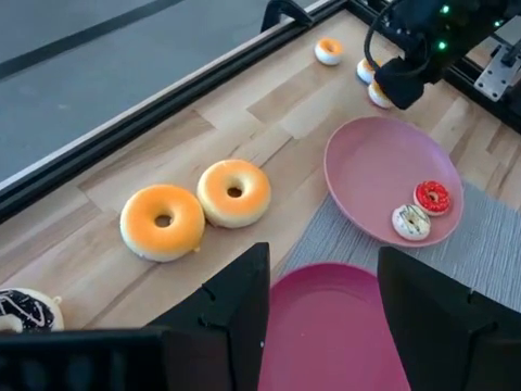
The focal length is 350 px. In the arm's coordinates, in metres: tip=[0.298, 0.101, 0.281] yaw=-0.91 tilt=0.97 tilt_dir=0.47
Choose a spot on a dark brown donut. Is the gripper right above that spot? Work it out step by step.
Dark brown donut: at (1, 314)
Where the gripper would land: (230, 378)
Error right in the picture ≈ -0.193 m
Error up in the picture ≈ 0.036 m
Picture right, in the arm's axes = (cos(yaw), sin(yaw)) = (cos(-0.91), sin(-0.91)) = (0.614, -0.790)
Picture up, in the arm's axes = (-sin(yaw), cos(yaw)) = (0.790, 0.614)
Move = error right * picture right + error up * picture up = -0.193 * (0.614, -0.790) + 0.036 * (0.790, 0.614) = (-0.090, 0.175) m
New position = tip + move = (0.298, 0.101) + (-0.090, 0.175) = (0.208, 0.276) m
Distance to move = sqrt((-0.090)^2 + 0.175^2) = 0.197 m
Lined up (within 0.02 m)? 0.197 >= 0.02, so no
